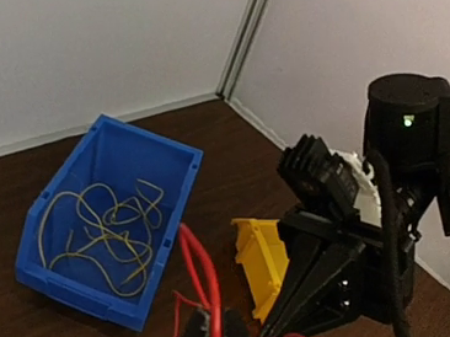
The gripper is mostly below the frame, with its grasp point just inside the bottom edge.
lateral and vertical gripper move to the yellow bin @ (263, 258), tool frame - Right 6.0 cm, down 28.3 cm
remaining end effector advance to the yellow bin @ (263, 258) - 31.2 cm
